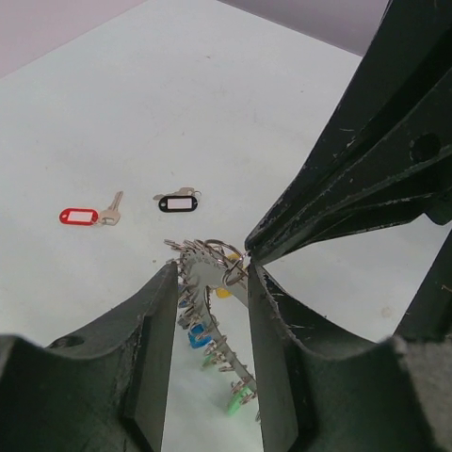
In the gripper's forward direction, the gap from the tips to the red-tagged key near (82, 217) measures 21.7 cm.
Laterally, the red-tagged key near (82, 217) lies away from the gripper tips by 16.1 cm left.
